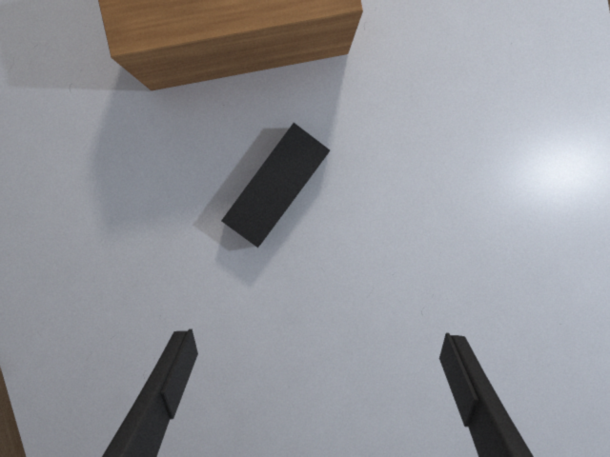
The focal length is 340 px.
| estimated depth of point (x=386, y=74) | 32.5 cm |
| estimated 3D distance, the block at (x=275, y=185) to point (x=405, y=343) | 20.1 cm |
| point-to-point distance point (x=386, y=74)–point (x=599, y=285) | 29.8 cm |
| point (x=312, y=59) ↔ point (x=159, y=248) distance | 22.9 cm |
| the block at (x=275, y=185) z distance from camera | 30.7 cm |
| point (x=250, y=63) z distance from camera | 30.1 cm |
